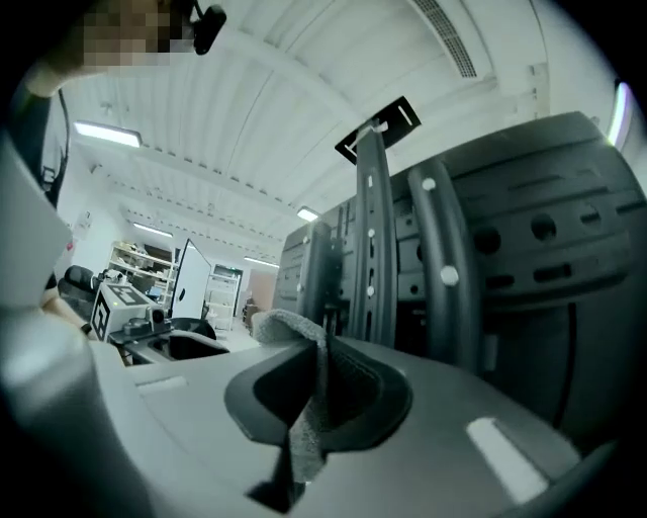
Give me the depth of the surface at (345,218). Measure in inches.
15.6 in.
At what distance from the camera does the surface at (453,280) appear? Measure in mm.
That's 98 mm.
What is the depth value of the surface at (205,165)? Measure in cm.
Estimated at 158.6 cm.
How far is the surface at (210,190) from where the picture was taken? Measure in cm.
Estimated at 206.9 cm.
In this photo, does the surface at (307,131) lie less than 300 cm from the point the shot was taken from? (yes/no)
Yes
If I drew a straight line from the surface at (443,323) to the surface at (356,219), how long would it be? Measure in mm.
Estimated: 217 mm.
